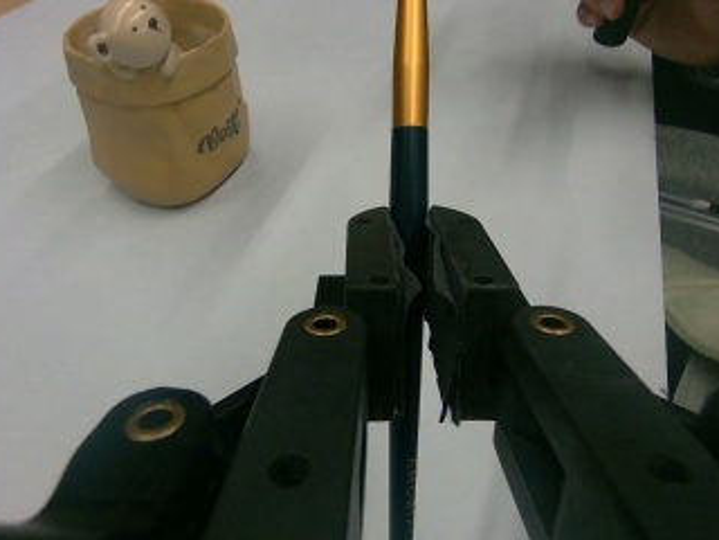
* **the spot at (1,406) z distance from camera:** 7.8 inches
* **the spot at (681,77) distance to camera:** 15.3 inches
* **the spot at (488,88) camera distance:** 14.0 inches
